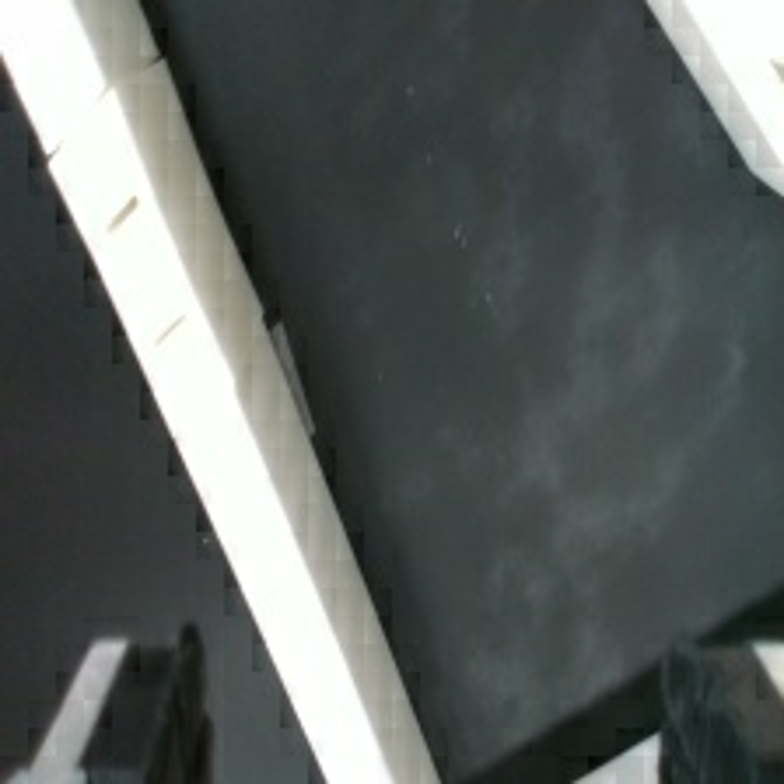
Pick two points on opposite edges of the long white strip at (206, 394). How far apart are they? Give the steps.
True size ≈ 3.4 cm
Endpoints: (164, 412), (278, 366)
Apparent size = √((278 - 164)² + (412 - 366)²) = 123 px
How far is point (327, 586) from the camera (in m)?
0.170
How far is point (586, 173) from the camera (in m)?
0.159
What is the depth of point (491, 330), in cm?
17.2
